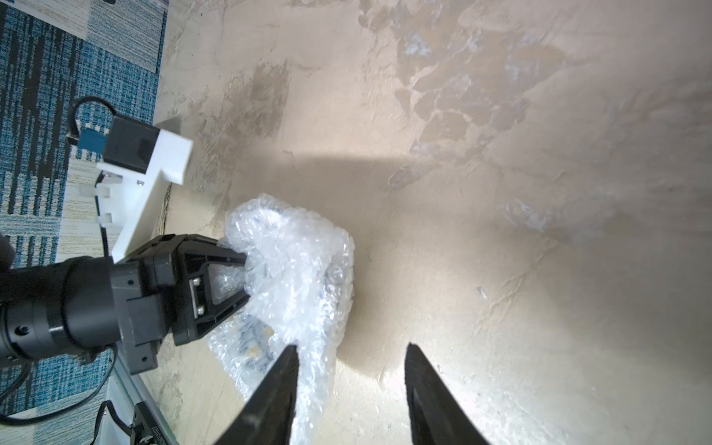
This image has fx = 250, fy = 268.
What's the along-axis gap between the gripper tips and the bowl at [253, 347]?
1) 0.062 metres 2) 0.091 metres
1)
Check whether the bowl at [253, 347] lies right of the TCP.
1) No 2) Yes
1)
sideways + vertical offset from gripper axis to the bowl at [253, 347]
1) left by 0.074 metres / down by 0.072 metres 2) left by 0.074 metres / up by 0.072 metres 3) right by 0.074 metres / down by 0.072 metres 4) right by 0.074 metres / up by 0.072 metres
1)
